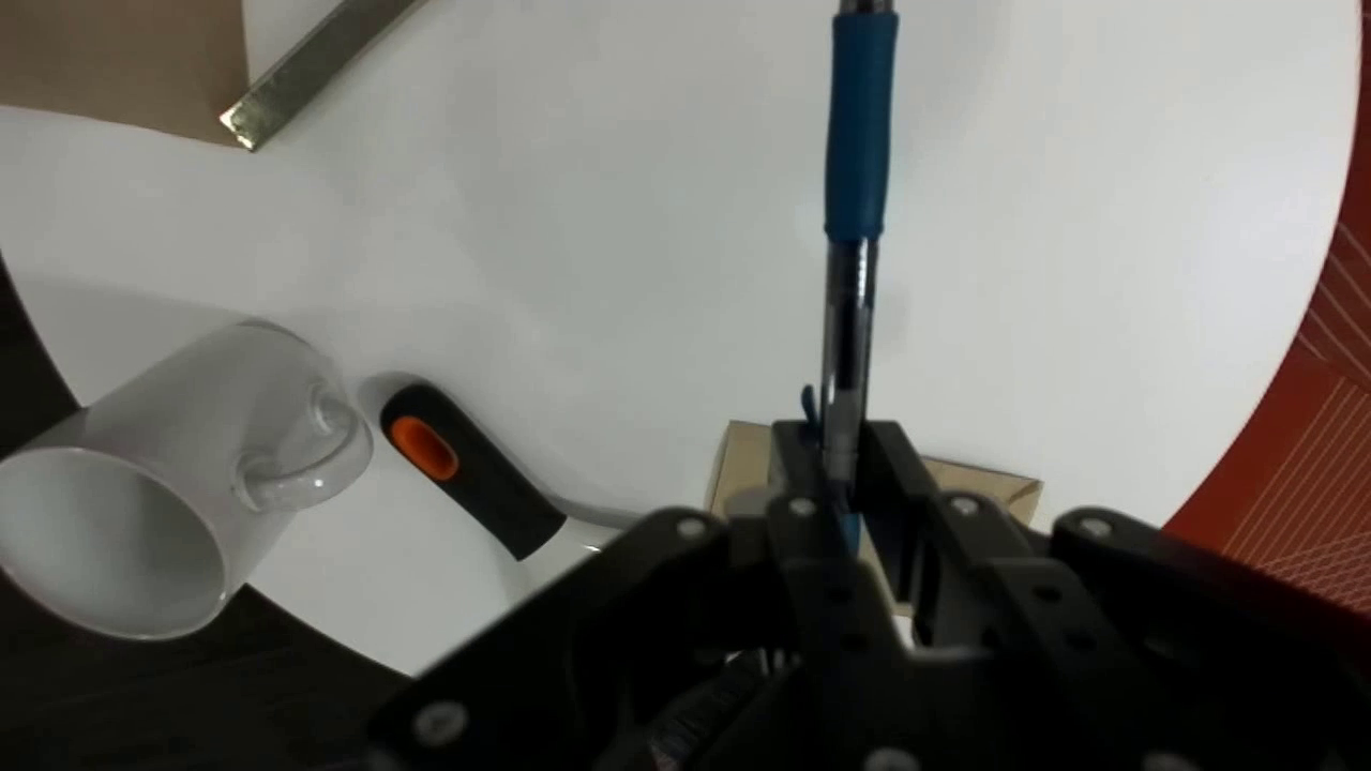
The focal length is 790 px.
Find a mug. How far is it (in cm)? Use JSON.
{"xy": [172, 472], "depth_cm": 27.7}
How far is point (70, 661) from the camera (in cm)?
159.3
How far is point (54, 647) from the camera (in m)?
1.58
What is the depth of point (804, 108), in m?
0.33
